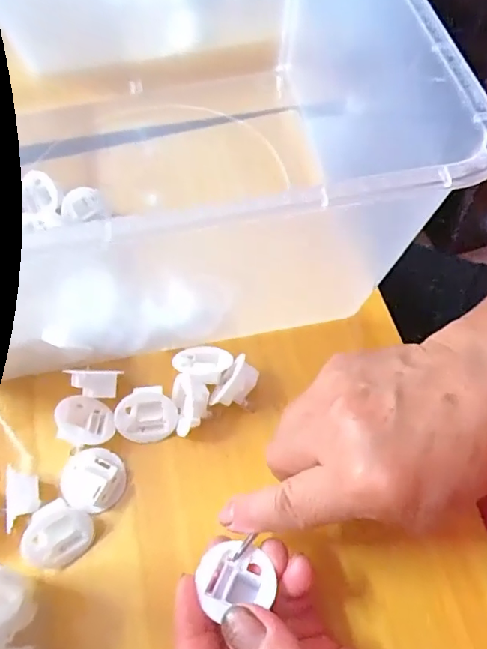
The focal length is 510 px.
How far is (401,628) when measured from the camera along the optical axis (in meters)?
0.237

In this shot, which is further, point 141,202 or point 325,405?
point 141,202

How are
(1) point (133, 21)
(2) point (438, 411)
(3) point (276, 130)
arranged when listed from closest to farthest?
(2) point (438, 411) → (3) point (276, 130) → (1) point (133, 21)

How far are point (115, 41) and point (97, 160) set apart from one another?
0.219 metres

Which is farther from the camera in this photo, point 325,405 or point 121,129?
point 121,129

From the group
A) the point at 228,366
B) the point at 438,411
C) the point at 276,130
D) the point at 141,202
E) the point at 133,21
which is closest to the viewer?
the point at 438,411

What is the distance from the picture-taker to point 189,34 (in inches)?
19.40

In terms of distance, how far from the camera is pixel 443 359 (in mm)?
215

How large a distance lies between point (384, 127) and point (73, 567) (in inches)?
15.63

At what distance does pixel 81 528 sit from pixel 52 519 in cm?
1.5

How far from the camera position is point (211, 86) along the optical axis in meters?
0.426

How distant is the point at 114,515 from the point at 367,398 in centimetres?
15.0

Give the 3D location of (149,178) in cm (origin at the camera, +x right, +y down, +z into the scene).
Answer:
(-6.7, -10.4, 36.5)

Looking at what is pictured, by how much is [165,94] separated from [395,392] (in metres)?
0.332

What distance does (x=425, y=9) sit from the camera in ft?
0.730

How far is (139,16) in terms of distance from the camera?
48.5 centimetres

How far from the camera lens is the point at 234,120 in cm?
41.0

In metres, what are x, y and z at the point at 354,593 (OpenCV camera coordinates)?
(0.053, 0.128, 0.244)

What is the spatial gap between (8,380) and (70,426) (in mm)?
59

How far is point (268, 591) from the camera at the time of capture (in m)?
0.211

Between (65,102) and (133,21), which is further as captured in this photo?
(133,21)

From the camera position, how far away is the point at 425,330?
0.326 metres

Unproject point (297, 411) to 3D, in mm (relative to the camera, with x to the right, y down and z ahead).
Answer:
(24, 39, 227)
